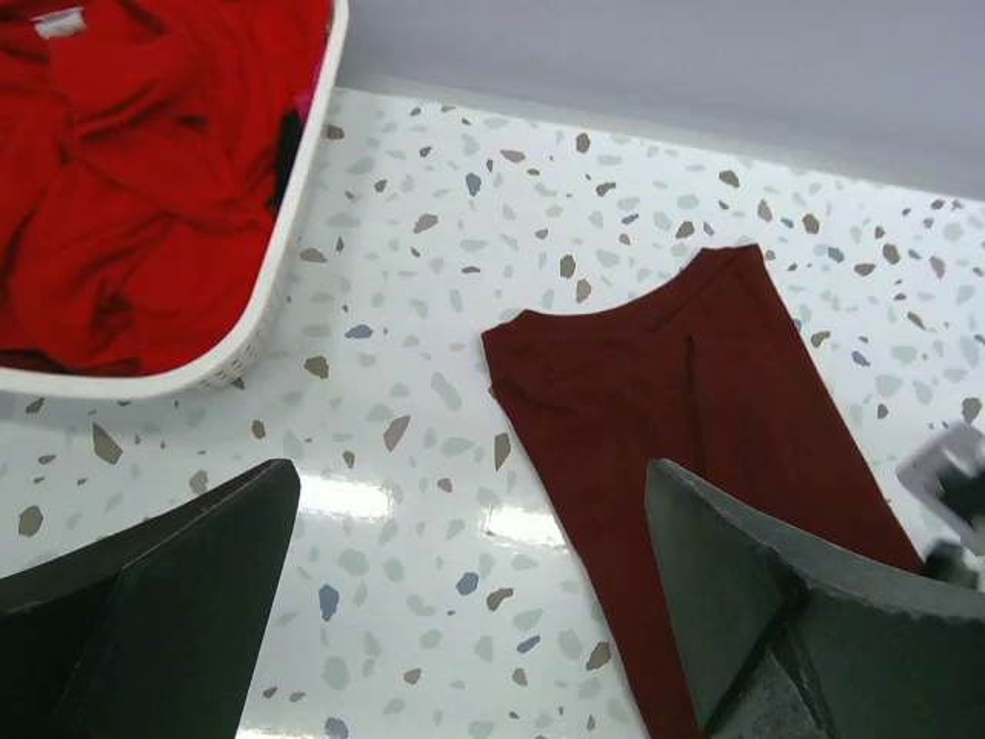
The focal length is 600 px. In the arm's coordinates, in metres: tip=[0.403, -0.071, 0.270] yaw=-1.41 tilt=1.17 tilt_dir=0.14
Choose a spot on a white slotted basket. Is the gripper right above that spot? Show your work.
White slotted basket: at (231, 357)
Where the gripper would land: (463, 539)
Gap right in the image ≈ -0.135 m
Gap up in the image ≈ 0.093 m
Image right, in the arm's axes = (cos(yaw), sin(yaw)) = (cos(-1.41), sin(-1.41)) = (0.160, -0.987)
Image up, in the arm's axes = (-sin(yaw), cos(yaw)) = (0.987, 0.160)
Move = gap right × image right + gap up × image up = -0.135 × (0.160, -0.987) + 0.093 × (0.987, 0.160) = (0.070, 0.148) m
Target = tip + move = (0.403, -0.071) + (0.070, 0.148) = (0.473, 0.077) m
Length of the move = √(0.070² + 0.148²) = 0.164 m
Lined up (within 0.02 m)? 0.164 ≥ 0.02, so no
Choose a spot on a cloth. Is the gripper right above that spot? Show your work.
Cloth: at (696, 376)
Where the gripper would land: (463, 539)
Gap right in the image ≈ 0.168 m
Gap up in the image ≈ 0.118 m
Image right, in the arm's axes = (cos(yaw), sin(yaw)) = (cos(-1.41), sin(-1.41)) = (0.160, -0.987)
Image up, in the arm's axes = (-sin(yaw), cos(yaw)) = (0.987, 0.160)
Move = gap right × image right + gap up × image up = 0.168 × (0.160, -0.987) + 0.118 × (0.987, 0.160) = (0.143, -0.147) m
Target = tip + move = (0.403, -0.071) + (0.143, -0.147) = (0.546, -0.218) m
Length of the move = √(0.143² + (-0.147)²) = 0.205 m
Lined up (within 0.02 m)? 0.205 ≥ 0.02, so no
